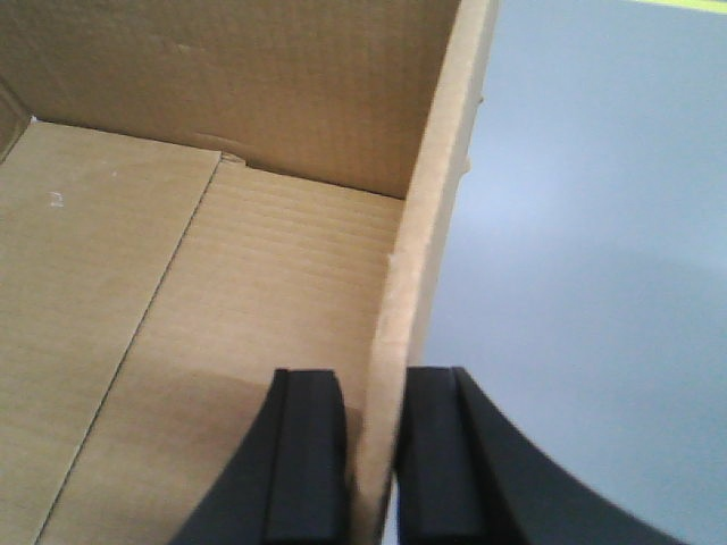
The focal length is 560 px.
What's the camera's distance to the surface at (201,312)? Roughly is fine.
31 centimeters.

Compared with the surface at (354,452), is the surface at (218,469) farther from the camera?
yep

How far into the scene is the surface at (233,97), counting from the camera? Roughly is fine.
The depth is 31 centimeters.

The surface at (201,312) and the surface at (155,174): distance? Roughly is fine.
Roughly 10 centimeters.

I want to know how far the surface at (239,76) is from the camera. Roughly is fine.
Maybe 29 centimeters.

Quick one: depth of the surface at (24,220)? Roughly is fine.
Roughly 34 centimeters.

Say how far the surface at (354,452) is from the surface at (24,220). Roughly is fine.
Roughly 33 centimeters.

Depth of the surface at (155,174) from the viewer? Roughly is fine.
Estimated at 36 centimeters.

